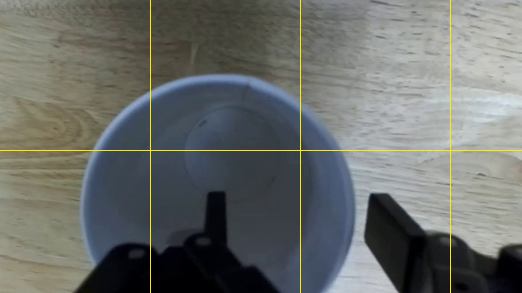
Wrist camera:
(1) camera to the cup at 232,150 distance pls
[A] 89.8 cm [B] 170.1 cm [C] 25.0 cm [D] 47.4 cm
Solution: [C] 25.0 cm
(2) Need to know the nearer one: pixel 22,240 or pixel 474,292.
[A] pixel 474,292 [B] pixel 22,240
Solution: [A] pixel 474,292
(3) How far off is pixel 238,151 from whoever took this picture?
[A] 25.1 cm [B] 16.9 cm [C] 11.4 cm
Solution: [A] 25.1 cm
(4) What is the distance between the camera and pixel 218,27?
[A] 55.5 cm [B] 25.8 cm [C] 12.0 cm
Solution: [B] 25.8 cm
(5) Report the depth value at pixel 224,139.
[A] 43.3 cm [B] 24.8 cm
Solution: [B] 24.8 cm
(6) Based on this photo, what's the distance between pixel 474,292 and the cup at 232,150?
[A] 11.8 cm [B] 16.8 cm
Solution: [B] 16.8 cm
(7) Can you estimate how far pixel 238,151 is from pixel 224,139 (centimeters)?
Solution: 1.1 cm
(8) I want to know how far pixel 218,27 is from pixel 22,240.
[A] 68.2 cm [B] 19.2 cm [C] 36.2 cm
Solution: [B] 19.2 cm
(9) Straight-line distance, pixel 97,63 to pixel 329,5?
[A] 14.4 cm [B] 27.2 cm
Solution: [A] 14.4 cm
